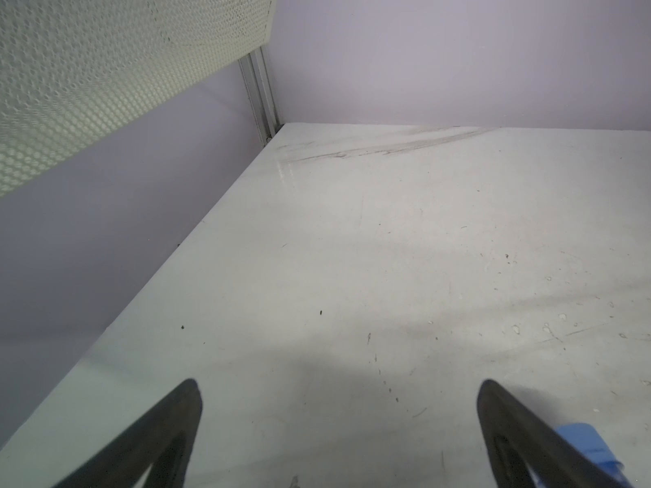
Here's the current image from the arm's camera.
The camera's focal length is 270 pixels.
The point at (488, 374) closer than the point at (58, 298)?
Yes.
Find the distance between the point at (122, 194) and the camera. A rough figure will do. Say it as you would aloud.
Two hundred sixty-six millimetres.
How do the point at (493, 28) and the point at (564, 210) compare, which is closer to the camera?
The point at (564, 210).
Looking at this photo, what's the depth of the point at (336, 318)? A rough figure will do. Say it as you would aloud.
Two hundred two millimetres.
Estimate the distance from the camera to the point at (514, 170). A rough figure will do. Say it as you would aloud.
Two hundred eighty-five millimetres.
